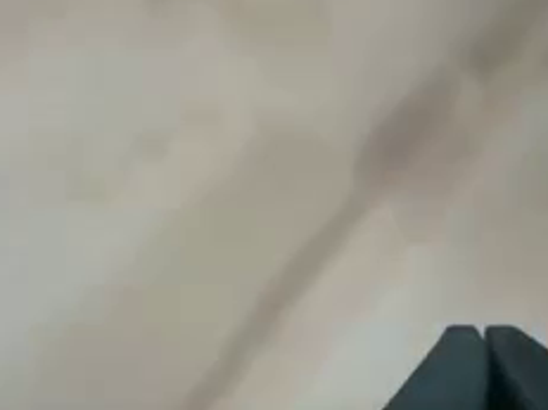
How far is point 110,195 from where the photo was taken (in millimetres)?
156

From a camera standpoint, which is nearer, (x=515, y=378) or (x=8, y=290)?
(x=515, y=378)

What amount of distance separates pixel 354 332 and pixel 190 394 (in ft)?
0.105

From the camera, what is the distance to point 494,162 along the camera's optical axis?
0.549 feet

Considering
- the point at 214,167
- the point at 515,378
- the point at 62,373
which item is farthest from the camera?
the point at 214,167

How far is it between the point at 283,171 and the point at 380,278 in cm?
3.0

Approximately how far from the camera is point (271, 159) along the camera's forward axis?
6.41 inches

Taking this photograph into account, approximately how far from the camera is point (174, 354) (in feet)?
0.466

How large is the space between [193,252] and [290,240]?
1.9cm

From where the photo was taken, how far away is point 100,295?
146 millimetres

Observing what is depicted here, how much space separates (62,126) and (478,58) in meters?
0.094

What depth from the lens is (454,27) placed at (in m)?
0.185

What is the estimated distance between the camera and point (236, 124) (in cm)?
16.6

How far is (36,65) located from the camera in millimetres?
168

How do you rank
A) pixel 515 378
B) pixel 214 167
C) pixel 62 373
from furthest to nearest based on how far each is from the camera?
1. pixel 214 167
2. pixel 62 373
3. pixel 515 378

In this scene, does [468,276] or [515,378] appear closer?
[515,378]

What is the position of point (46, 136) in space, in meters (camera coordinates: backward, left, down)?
(-0.161, 0.043, -0.013)

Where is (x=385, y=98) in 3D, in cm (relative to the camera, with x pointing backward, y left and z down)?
(-17.3, -2.6, -2.4)

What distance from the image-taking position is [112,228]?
0.500ft

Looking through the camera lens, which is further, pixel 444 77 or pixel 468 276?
pixel 444 77

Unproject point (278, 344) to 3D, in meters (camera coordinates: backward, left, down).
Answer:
(-0.144, -0.001, 0.026)

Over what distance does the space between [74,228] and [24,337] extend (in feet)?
0.072
